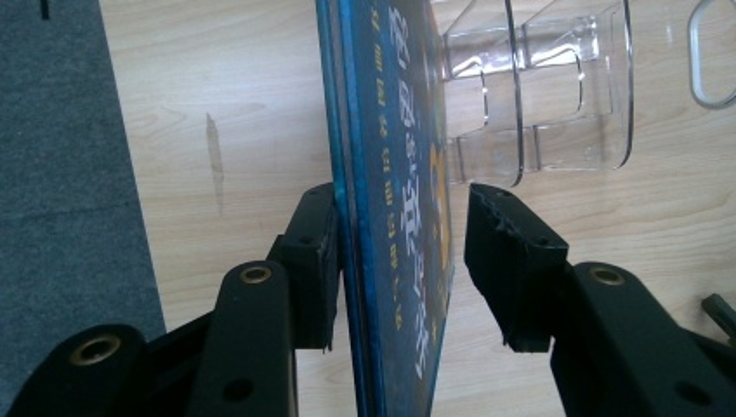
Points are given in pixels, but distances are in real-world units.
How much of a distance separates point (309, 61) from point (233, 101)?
79 mm

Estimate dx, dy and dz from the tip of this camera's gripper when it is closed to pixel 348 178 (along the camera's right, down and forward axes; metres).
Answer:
(-0.014, -0.009, -0.025)

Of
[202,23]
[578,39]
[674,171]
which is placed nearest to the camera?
[202,23]

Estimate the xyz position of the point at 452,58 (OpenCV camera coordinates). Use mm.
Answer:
(79, -142, 355)

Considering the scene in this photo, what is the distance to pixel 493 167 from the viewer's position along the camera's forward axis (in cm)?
37.1

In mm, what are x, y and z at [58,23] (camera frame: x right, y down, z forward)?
(-736, -440, 889)

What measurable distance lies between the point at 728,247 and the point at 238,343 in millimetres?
555

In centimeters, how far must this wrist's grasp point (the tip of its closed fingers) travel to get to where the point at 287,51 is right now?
28.8

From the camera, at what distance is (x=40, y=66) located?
2.939 feet

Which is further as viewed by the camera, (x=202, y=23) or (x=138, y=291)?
(x=138, y=291)

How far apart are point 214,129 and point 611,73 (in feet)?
1.297

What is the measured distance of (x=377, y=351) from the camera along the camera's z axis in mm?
90

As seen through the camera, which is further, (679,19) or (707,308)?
(707,308)

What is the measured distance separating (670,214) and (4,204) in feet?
4.349

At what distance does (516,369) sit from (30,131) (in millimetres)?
1160

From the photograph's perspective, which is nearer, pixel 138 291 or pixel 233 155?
pixel 233 155

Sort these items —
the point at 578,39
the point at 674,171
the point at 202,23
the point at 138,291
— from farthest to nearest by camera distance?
the point at 138,291 > the point at 674,171 > the point at 578,39 > the point at 202,23

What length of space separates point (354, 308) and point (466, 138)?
307 mm

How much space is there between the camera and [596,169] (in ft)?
1.273

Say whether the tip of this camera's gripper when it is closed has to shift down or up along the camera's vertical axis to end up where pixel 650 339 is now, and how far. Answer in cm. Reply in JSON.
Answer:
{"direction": "down", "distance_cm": 1.8}

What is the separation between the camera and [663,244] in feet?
1.336

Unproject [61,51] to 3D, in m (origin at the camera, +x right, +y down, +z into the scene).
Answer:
(-0.735, -0.378, 0.896)

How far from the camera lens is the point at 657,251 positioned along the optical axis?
0.408m

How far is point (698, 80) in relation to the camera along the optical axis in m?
0.288

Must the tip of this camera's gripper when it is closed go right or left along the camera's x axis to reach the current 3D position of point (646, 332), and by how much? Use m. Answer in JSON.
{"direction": "right", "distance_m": 0.033}

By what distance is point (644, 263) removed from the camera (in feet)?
1.338

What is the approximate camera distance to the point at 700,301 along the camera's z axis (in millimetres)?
421
